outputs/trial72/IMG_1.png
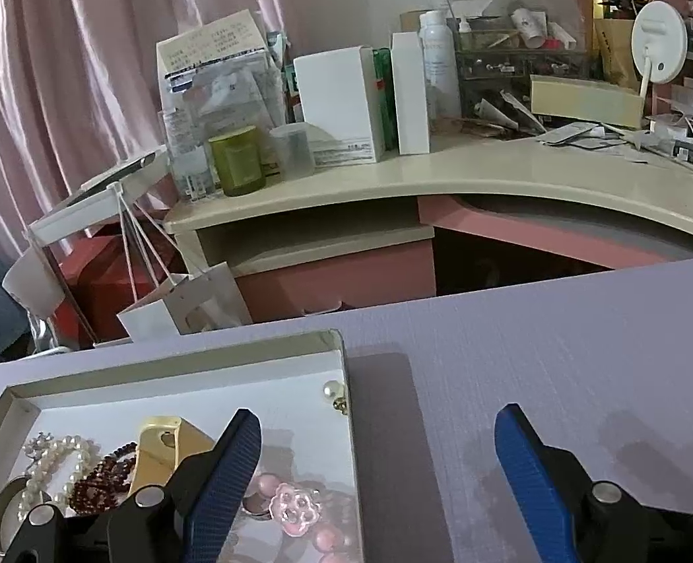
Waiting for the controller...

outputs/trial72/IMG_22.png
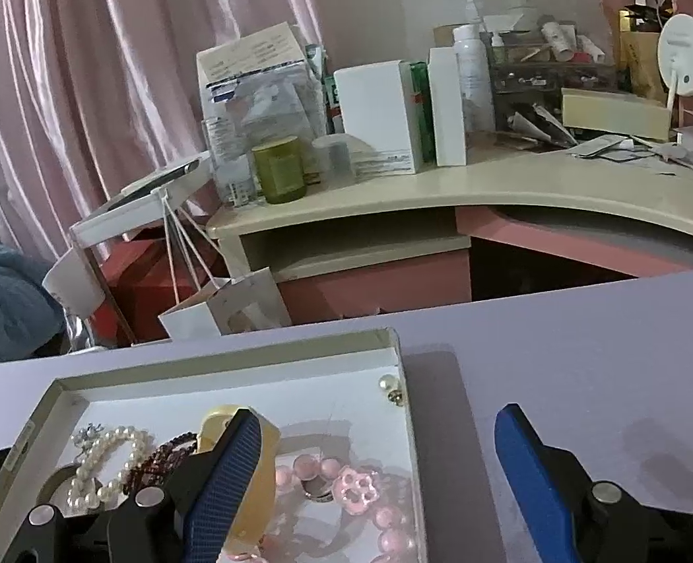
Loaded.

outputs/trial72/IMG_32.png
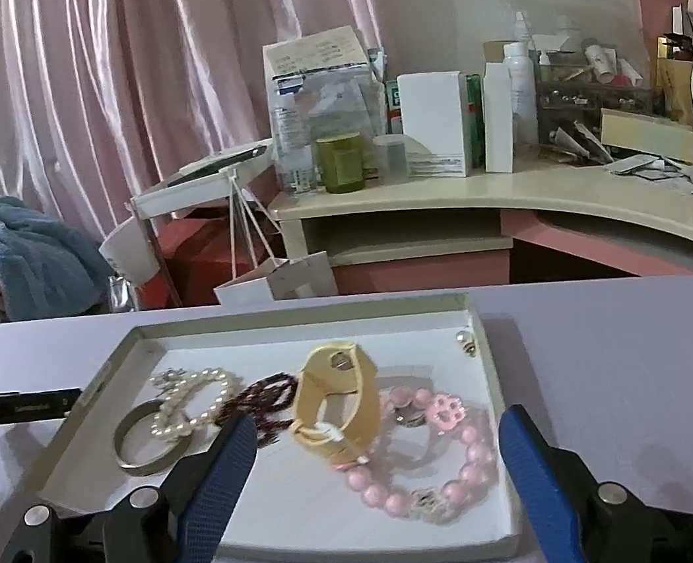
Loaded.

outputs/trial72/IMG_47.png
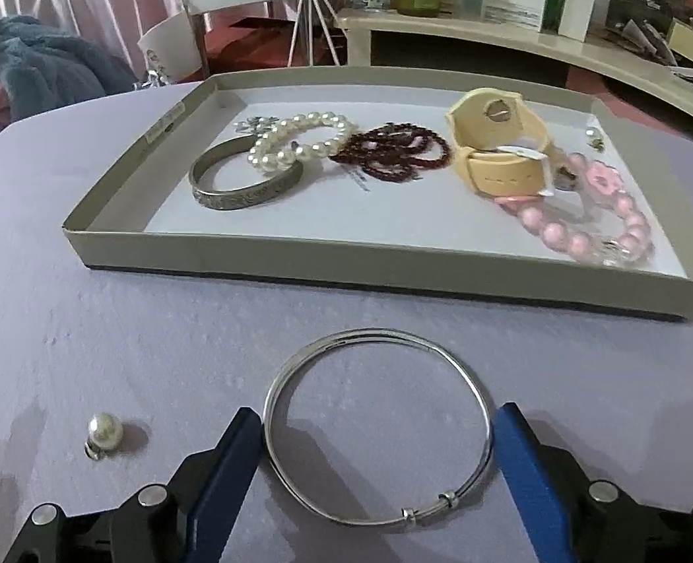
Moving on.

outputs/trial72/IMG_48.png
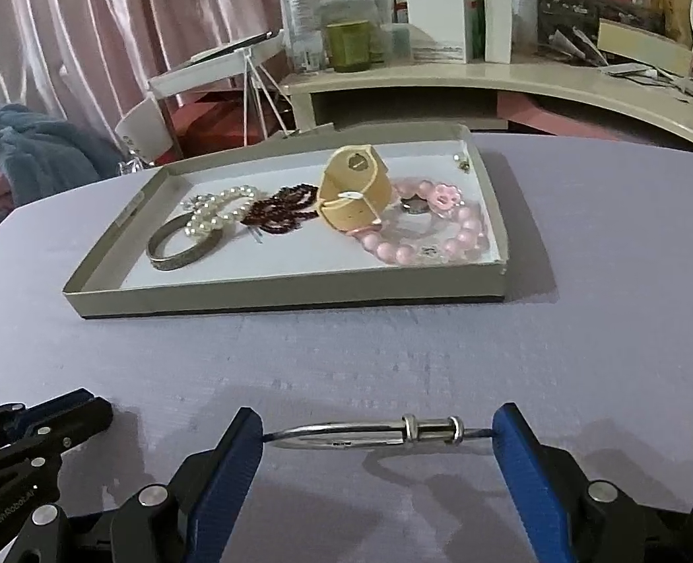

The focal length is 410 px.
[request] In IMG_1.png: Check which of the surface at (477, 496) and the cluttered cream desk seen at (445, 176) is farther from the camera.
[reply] The cluttered cream desk seen at (445, 176).
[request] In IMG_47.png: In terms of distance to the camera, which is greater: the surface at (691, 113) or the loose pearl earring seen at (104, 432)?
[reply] The surface at (691, 113).
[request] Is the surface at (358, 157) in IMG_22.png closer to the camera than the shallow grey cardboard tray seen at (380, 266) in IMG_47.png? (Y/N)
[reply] N.
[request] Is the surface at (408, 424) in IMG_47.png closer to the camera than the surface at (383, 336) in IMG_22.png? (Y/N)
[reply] Y.
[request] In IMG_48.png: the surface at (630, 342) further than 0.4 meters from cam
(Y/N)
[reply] N.
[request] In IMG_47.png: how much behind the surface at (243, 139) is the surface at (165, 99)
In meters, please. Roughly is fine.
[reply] About 0.10 meters.
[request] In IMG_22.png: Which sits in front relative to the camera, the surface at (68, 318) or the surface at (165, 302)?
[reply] The surface at (165, 302).
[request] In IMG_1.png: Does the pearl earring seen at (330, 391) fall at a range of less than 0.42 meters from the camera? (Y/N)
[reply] Y.
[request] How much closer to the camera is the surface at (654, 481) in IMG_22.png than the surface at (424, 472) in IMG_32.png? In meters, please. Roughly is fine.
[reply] 0.06 meters.
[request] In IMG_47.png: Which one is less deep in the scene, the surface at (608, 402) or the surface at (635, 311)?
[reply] The surface at (608, 402).
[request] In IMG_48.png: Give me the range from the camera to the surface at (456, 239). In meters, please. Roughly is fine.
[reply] About 0.23 meters.
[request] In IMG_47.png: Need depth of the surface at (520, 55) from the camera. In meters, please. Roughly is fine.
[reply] About 0.60 meters.
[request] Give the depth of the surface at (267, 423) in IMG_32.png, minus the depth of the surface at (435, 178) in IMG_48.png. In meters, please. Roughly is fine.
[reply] -0.07 meters.
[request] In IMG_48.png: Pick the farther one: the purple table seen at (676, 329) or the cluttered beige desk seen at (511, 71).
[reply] The cluttered beige desk.
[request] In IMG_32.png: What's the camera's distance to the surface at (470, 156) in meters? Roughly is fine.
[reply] About 0.69 meters.
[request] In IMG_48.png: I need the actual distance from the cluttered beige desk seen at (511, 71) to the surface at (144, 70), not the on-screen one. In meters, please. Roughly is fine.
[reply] About 0.92 meters.
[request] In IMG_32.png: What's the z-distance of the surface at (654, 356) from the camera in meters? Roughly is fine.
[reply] About 0.22 meters.
